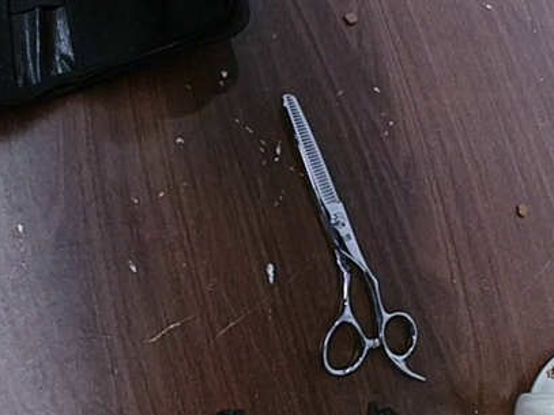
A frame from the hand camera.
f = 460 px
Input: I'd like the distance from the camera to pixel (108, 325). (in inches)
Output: It's about 7.5 in away.
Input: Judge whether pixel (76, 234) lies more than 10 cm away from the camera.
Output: Yes.
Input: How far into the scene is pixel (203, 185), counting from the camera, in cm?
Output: The camera is 21.7 cm from pixel (203, 185).
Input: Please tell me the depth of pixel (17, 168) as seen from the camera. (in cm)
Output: Its depth is about 19.1 cm.
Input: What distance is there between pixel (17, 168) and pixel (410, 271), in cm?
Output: My estimate is 20.6 cm.
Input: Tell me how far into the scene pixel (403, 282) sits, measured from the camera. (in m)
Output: The depth is 0.240 m.
